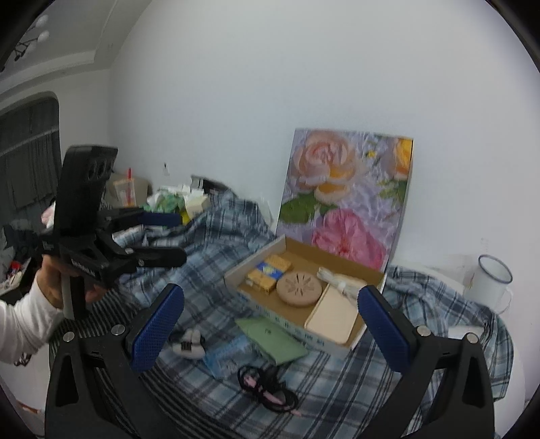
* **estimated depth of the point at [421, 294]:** 25.9 centimetres
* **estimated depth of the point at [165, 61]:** 79.8 centimetres
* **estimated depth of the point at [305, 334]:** 25.7 centimetres
